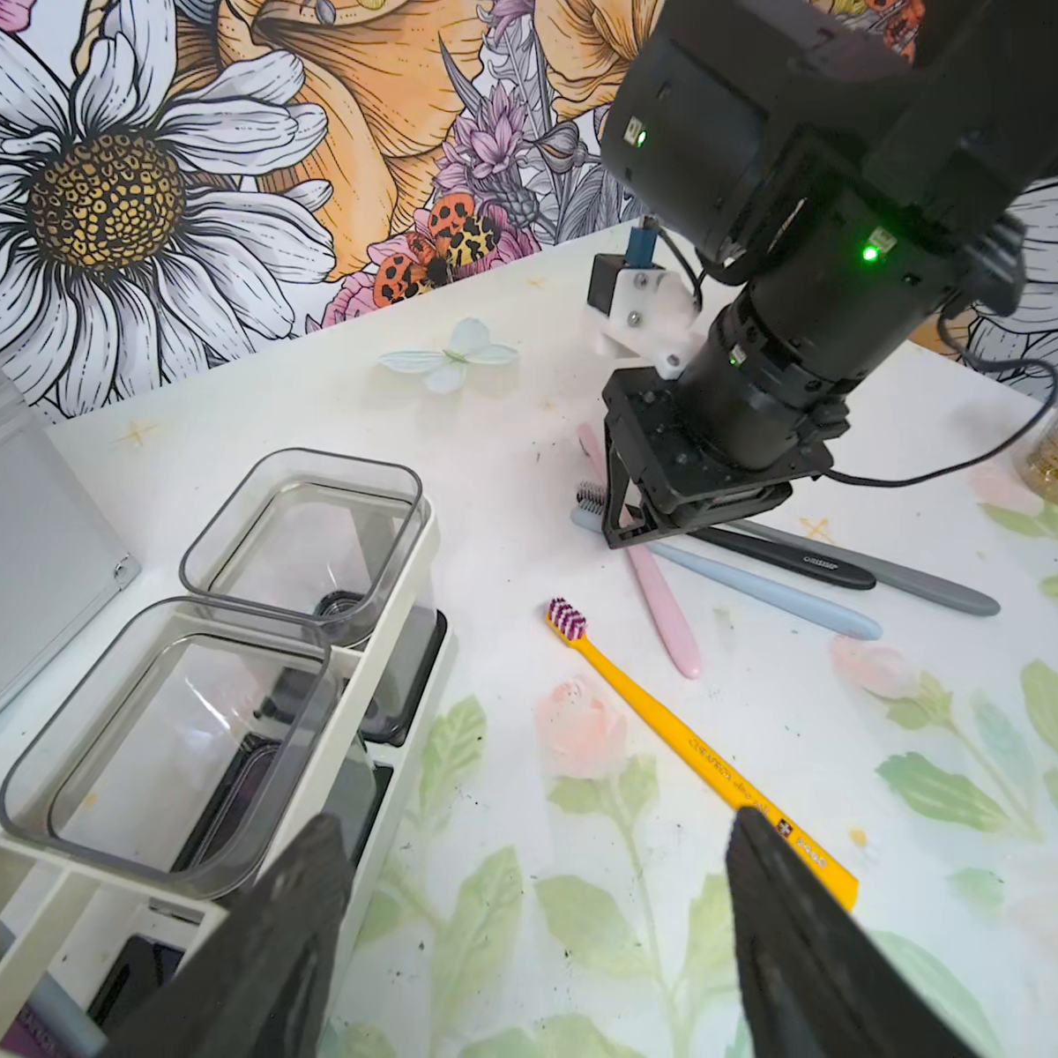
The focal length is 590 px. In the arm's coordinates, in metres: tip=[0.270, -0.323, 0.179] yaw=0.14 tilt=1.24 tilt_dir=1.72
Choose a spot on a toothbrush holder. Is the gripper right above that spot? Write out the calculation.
Toothbrush holder: pixel (395, 631)
Spot straight below the gripper: (546, 1008)
Gap right in the picture ≈ -0.058 m
Gap up in the picture ≈ 0.099 m
Picture right, in the arm's axes = (cos(yaw), sin(yaw)) = (cos(0.14), sin(0.14)) = (0.990, 0.140)
Picture up, in the arm's axes = (-sin(yaw), cos(yaw)) = (-0.140, 0.990)
Move = gap right · picture right + gap up · picture up = -0.058 · (0.990, 0.140) + 0.099 · (-0.140, 0.990) = (-0.071, 0.090) m
Target = tip + move = (0.270, -0.323) + (-0.071, 0.090) = (0.199, -0.233) m
Length of the move = √((-0.071)² + 0.090²) = 0.115 m
Lined up (within 0.02 m)? 0.115 ≥ 0.02, so no
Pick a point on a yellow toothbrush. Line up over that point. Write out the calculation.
Yellow toothbrush: pixel (683, 733)
Spot straight below the gripper: (546, 1008)
Gap right in the picture ≈ 0.066 m
Gap up in the picture ≈ 0.098 m
Picture right, in the arm's axes = (cos(yaw), sin(yaw)) = (cos(0.14), sin(0.14)) = (0.990, 0.140)
Picture up, in the arm's axes = (-sin(yaw), cos(yaw)) = (-0.140, 0.990)
Move = gap right · picture right + gap up · picture up = 0.066 · (0.990, 0.140) + 0.098 · (-0.140, 0.990) = (0.052, 0.106) m
Target = tip + move = (0.270, -0.323) + (0.052, 0.106) = (0.322, -0.217) m
Length of the move = √(0.052² + 0.106²) = 0.118 m
Lined up to begin with (within 0.02 m)? 0.118 ≥ 0.02, so no
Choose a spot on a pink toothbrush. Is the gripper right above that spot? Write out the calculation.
Pink toothbrush: pixel (666, 614)
Spot straight below the gripper: (546, 1008)
Gap right in the picture ≈ 0.069 m
Gap up in the picture ≈ 0.166 m
Picture right, in the arm's axes = (cos(yaw), sin(yaw)) = (cos(0.14), sin(0.14)) = (0.990, 0.140)
Picture up, in the arm's axes = (-sin(yaw), cos(yaw)) = (-0.140, 0.990)
Move = gap right · picture right + gap up · picture up = 0.069 · (0.990, 0.140) + 0.166 · (-0.140, 0.990) = (0.045, 0.174) m
Target = tip + move = (0.270, -0.323) + (0.045, 0.174) = (0.315, -0.149) m
Length of the move = √(0.045² + 0.174²) = 0.180 m
Lined up (within 0.02 m)? 0.180 ≥ 0.02, so no
